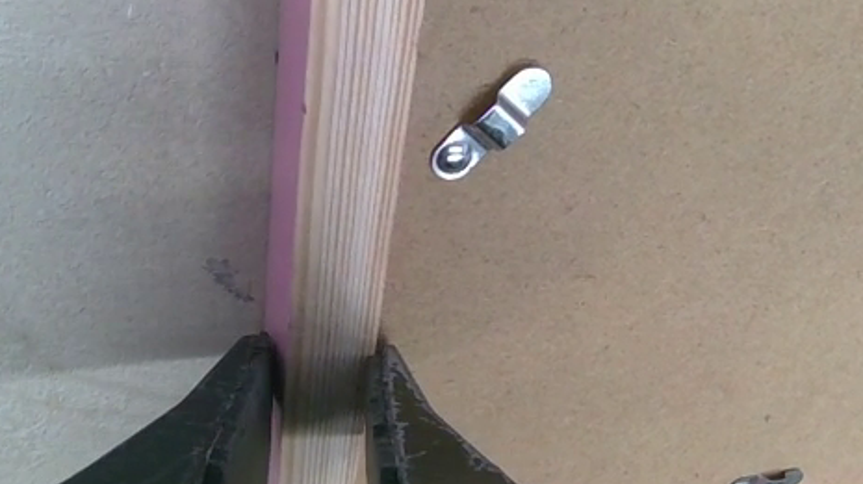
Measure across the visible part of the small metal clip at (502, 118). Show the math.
Physical size ≈ 2.5 cm
Edges: (439, 177), (548, 76)
Apparent size = √((548 − 439)² + (177 − 76)²) = 149 px
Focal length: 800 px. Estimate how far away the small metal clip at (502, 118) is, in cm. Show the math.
Depth = focal length × physical size / apparent size = 800 × 2.5 / 149 = 13.4 cm
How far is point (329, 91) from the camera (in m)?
0.115
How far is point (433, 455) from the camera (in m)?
0.090
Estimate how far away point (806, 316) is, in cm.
19.3
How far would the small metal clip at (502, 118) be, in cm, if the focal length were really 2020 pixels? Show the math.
Depth = focal length × physical size / apparent size = 2020 × 2.5 / 149 = 33.9 cm
